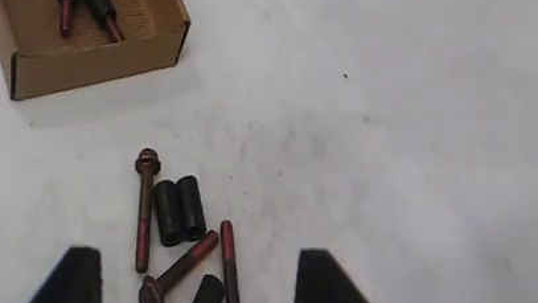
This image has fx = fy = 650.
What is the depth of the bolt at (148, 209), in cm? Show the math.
True span ≈ 6.9 cm
Edge pixels: (148, 148), (148, 262)
Apparent span = 262 − 148 = 114 px
Distance from the camera = focal length × true span / apparent span = 650 × 6.9 / 114 = 39.3 cm
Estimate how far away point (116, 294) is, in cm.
36.8
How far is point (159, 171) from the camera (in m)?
0.41
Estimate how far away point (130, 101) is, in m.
0.44
